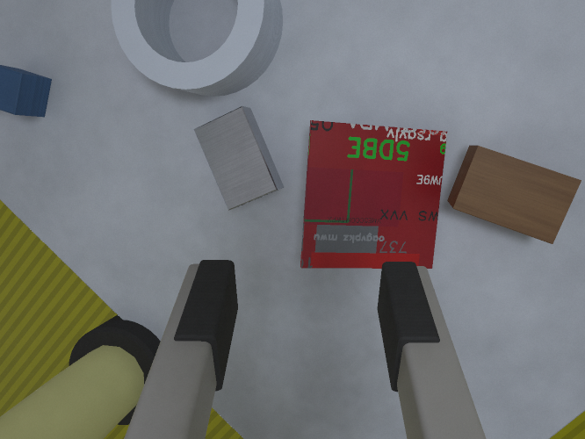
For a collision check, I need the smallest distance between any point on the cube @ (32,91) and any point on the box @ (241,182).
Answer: 5.7 in
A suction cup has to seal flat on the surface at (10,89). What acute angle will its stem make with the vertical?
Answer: 0 deg
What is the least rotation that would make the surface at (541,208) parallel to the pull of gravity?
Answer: 90 deg
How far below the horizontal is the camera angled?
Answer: 73 deg
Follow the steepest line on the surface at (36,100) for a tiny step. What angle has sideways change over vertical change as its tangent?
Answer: 0 deg
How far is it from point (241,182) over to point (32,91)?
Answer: 7.6 in
